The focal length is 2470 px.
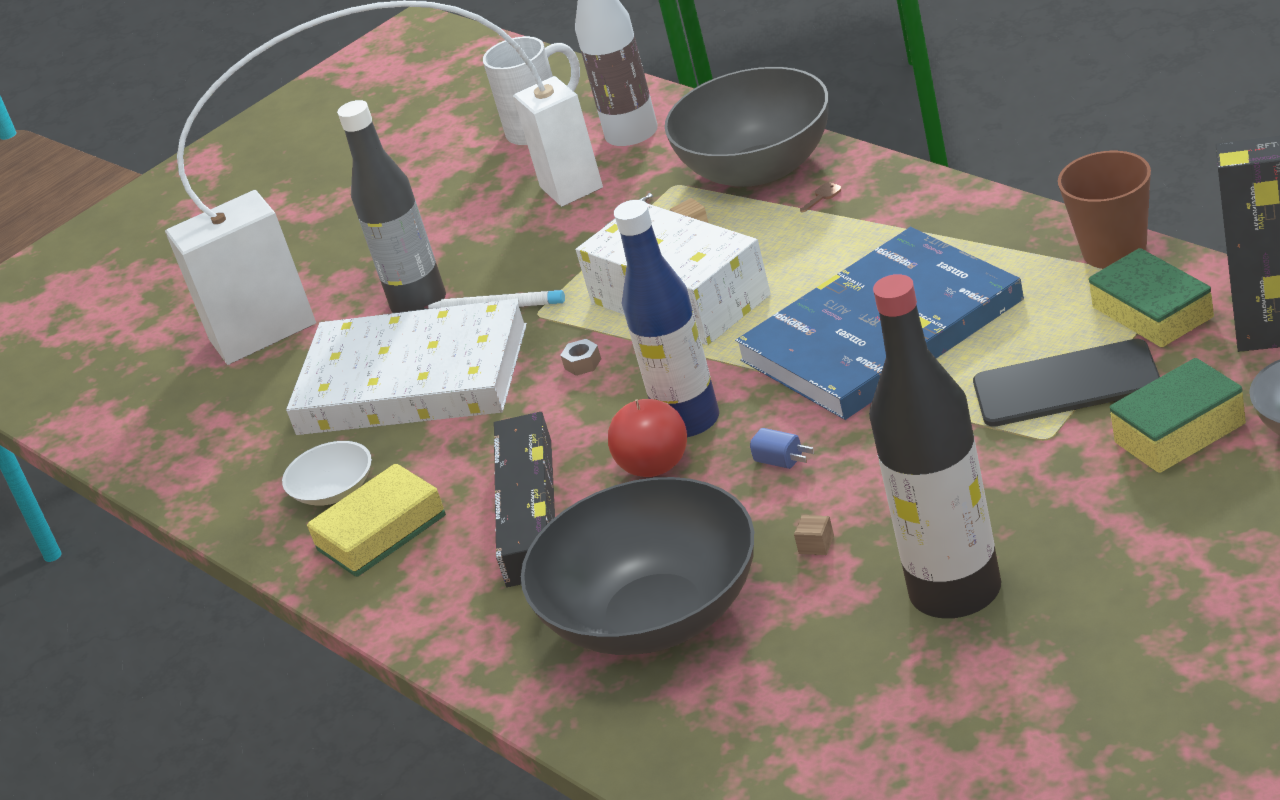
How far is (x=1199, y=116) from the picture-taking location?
4128mm

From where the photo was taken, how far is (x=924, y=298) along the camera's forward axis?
2.30 m

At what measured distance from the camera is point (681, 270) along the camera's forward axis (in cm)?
235.3

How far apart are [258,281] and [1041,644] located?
0.95 metres

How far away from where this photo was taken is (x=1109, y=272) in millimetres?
2247

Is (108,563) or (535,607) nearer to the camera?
(535,607)

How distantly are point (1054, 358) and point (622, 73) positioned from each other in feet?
2.19

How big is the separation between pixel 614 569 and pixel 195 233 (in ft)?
2.09

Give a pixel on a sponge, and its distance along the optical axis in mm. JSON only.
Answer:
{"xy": [376, 519], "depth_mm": 2209}

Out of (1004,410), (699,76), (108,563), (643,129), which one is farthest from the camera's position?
(699,76)

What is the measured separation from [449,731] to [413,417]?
106.0cm

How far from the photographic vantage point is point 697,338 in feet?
7.27

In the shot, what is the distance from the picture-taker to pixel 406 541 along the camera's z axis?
2.22 m

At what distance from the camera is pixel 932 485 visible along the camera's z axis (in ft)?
6.24

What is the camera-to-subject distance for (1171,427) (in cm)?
204.6

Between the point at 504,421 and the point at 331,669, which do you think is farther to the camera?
the point at 331,669

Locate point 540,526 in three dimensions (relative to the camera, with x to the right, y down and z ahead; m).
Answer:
(-0.086, 0.109, 2.140)

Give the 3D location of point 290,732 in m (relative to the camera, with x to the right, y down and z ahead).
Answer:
(-0.482, 0.459, 3.411)

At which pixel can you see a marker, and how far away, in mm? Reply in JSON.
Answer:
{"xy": [522, 301], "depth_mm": 2481}
